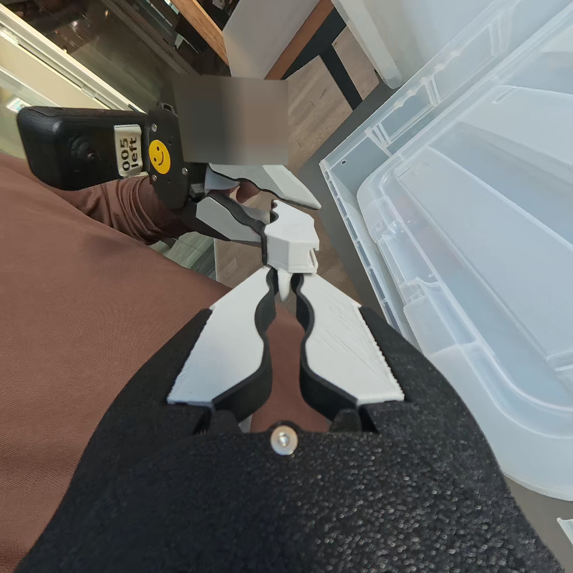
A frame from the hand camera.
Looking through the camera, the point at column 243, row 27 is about 99.4 cm away.
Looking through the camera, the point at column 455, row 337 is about 18.2 cm away.
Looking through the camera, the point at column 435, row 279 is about 22.8 cm away.
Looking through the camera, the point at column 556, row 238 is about 17.8 cm away.
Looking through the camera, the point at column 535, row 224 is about 19.3 cm away.
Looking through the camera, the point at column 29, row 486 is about 15.5 cm away.
